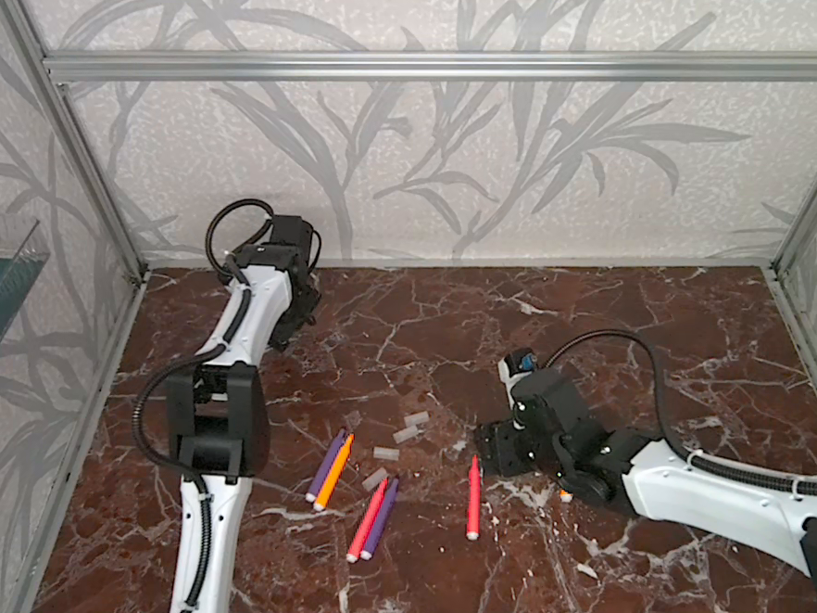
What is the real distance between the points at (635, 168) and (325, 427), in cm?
65.8
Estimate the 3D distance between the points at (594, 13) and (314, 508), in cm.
78.0
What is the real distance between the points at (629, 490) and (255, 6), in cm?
77.3
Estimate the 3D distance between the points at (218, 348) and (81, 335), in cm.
51.7
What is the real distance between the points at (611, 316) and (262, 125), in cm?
65.5
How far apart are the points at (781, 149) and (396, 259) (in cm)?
67.2
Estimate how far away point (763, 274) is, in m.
1.238
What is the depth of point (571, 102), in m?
1.043
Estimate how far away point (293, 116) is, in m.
1.055
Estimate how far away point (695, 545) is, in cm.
90.8
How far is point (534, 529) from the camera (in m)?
0.922
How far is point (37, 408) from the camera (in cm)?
99.2
